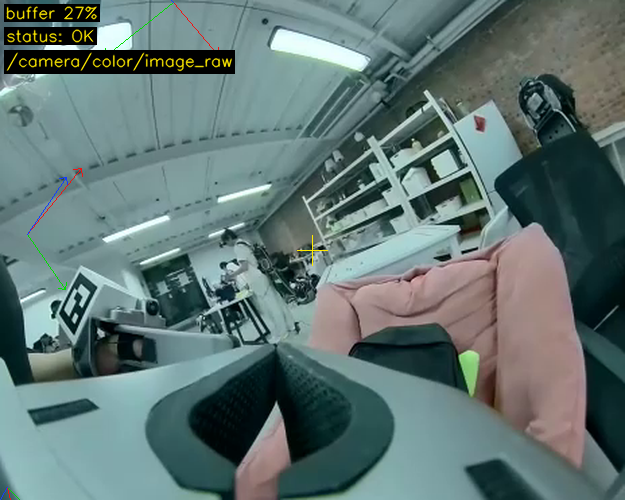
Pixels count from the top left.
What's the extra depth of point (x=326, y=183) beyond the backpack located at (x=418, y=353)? 11.4 feet.
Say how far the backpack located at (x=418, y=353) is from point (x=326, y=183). 12.3 feet.
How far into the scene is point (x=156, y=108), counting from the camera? 4.8 feet.
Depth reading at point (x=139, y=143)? 5.6 feet.
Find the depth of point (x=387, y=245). 4.7 feet.
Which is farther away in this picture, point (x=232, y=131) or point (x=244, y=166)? Point (x=244, y=166).
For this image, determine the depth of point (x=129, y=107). 4.0 feet.
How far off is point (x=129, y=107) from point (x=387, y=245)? 8.7 feet.
